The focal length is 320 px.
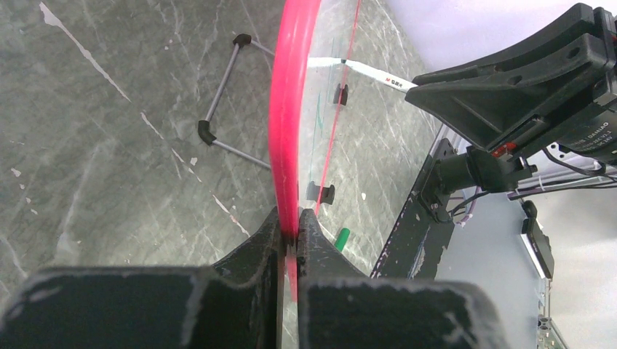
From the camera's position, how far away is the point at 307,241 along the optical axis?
0.099 m

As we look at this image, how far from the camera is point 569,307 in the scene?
82.1 centimetres

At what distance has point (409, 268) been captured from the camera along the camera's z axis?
1.545 feet

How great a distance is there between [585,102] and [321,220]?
0.888ft

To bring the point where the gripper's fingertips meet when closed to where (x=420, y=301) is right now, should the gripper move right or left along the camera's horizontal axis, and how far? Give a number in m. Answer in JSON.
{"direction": "right", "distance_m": 0.018}

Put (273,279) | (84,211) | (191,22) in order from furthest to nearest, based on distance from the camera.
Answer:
1. (191,22)
2. (84,211)
3. (273,279)

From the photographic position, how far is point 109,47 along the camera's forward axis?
28.3 centimetres

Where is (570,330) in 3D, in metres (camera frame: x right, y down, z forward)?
(0.685, 0.402, 0.810)

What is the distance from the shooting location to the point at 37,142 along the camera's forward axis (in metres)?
0.232

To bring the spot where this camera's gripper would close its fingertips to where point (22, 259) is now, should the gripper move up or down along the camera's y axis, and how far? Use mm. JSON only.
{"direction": "down", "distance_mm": 39}

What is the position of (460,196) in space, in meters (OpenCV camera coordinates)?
(0.302, 0.040, 0.615)

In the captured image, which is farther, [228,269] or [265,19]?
[265,19]

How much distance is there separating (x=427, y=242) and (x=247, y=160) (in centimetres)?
34.0

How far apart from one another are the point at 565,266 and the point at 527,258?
15.1 cm

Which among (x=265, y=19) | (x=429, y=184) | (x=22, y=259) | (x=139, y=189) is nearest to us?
(x=22, y=259)

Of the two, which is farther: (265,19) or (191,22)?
(265,19)

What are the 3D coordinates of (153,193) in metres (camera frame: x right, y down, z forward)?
(-0.135, 0.015, 0.275)

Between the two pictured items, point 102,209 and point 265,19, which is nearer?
point 102,209

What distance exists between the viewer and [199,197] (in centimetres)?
30.0

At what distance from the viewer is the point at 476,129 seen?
257mm

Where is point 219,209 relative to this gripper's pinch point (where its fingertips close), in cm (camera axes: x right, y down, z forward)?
(-8.1, 1.5, 16.0)

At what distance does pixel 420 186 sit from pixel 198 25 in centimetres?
42.6

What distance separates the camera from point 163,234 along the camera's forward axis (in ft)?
0.888

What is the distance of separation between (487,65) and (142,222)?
0.306m

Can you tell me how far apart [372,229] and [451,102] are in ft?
0.777

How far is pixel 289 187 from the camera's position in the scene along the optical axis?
0.093m

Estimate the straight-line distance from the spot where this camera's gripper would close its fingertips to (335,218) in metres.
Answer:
0.262
